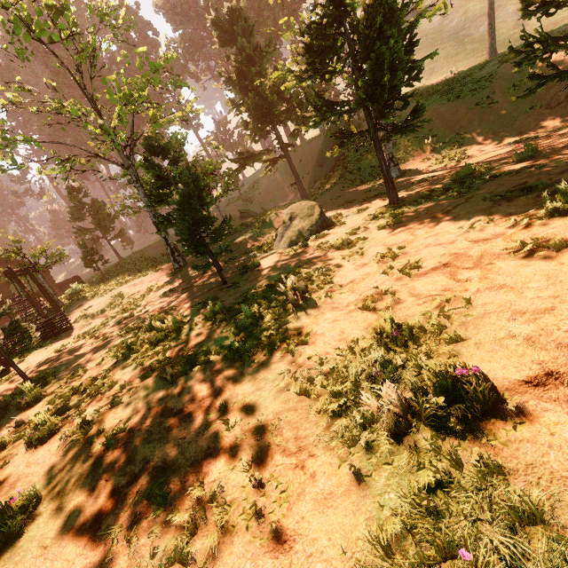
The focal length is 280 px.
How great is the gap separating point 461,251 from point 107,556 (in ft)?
22.6

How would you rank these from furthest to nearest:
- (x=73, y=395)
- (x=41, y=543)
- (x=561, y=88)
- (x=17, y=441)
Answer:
1. (x=561, y=88)
2. (x=73, y=395)
3. (x=17, y=441)
4. (x=41, y=543)

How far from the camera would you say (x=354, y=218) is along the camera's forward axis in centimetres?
1202

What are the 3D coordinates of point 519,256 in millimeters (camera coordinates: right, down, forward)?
(3850, -442, 4641)

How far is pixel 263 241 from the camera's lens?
1523 centimetres

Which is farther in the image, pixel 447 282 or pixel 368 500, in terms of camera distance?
pixel 447 282

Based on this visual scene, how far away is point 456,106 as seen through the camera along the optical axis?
17.2 metres

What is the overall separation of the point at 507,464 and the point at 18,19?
1833 cm

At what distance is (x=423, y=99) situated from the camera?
20875 mm

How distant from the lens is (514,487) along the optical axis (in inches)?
79.7

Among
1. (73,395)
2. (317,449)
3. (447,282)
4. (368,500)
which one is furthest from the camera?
(73,395)

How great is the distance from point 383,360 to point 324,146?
81.1 feet

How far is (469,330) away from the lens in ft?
12.0

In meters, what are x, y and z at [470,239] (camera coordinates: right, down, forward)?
(3.89, -0.93, 5.91)

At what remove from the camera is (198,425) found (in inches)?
165

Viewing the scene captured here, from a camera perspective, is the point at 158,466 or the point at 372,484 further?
the point at 158,466

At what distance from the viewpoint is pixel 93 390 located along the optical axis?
21.1 feet

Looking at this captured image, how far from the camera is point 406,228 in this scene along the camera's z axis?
26.7 feet

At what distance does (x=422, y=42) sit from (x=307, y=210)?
50.3m

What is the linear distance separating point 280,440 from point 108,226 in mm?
31860

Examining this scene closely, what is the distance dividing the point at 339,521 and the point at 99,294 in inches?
815

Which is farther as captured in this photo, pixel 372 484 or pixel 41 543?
pixel 41 543

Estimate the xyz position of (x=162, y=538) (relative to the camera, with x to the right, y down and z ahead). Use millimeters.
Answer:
(-1226, 2572, 2873)
